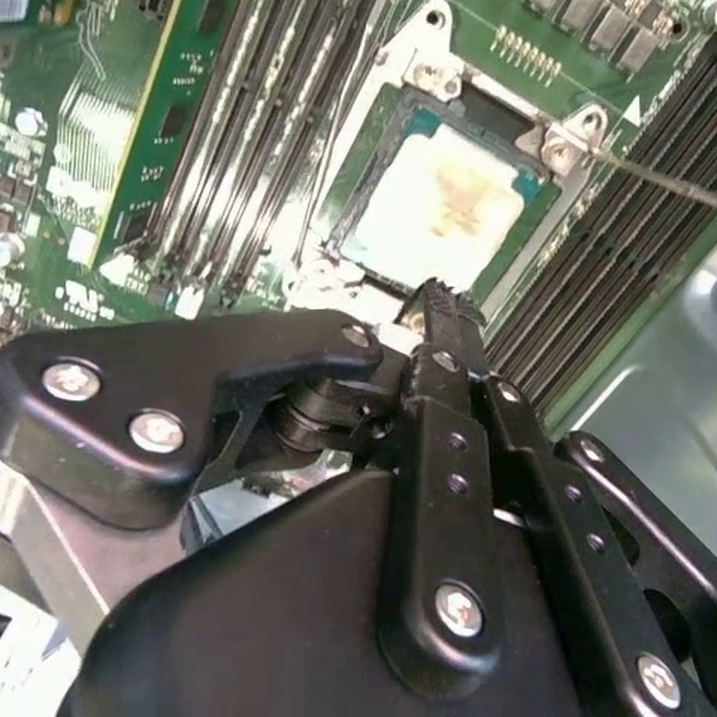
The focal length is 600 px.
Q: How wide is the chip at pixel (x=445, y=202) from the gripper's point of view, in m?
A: 0.044
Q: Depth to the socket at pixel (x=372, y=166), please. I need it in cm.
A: 18.4
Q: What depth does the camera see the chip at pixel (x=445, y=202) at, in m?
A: 0.184
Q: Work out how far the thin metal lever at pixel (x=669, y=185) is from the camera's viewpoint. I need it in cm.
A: 18.9
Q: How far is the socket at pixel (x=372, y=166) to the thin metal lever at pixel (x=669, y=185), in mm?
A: 96
